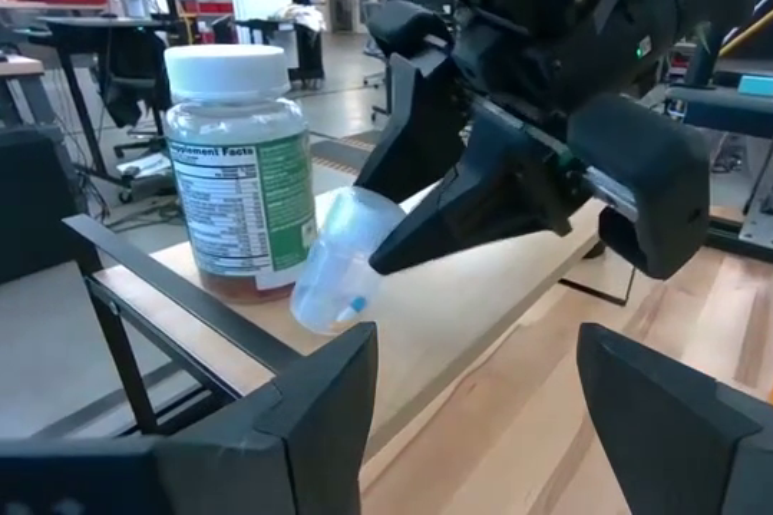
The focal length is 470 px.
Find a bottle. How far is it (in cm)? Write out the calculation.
Pixel: (237, 129)
Edge pixels: (175, 177), (310, 166)
Size in the image = sqrt((310 - 175)**2 + (177 - 166)**2) = 135 px
Real size ~ 5.9 cm
Depth = focal length * real size / size in the image = 470 * 5.9 / 135 = 20.5 cm
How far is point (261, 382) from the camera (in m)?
0.184
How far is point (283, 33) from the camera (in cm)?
514.2
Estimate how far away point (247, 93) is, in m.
0.194
